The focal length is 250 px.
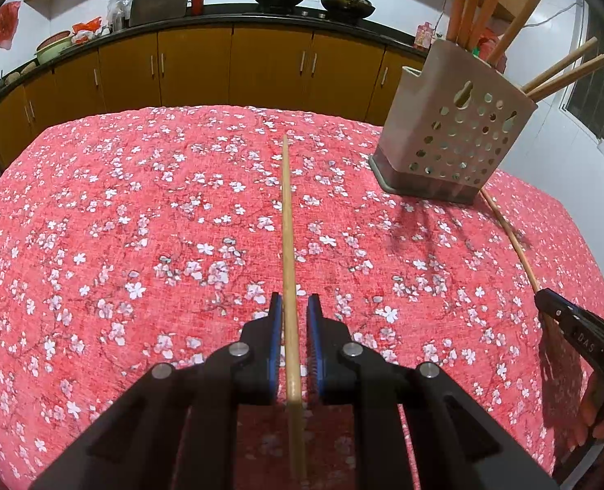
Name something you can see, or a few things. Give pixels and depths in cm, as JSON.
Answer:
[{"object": "holder", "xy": [454, 137], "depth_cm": 16.8}, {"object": "wooden chopstick", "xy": [287, 228], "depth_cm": 15.5}]

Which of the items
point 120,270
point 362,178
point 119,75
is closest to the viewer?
point 120,270

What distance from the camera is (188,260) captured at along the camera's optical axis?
13.7 cm

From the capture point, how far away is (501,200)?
270 mm

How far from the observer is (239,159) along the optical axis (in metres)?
0.21

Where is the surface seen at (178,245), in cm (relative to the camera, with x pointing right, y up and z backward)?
(-7.6, 0.0, -14.2)

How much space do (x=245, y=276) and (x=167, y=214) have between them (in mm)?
74

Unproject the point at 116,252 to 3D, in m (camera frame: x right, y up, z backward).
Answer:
(-0.118, -0.005, -0.128)

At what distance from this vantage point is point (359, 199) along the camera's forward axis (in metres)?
0.20

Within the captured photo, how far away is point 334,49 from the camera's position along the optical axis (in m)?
0.94

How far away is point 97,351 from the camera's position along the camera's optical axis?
3.54 inches

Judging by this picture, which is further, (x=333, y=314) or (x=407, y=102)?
(x=407, y=102)

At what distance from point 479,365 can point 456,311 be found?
4.3 cm

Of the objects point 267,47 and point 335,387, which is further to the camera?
point 267,47

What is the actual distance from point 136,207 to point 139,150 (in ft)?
0.29

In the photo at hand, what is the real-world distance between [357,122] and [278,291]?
0.869 ft

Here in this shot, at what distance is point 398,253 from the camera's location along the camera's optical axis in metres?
0.17

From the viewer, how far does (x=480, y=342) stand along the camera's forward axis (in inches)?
5.19
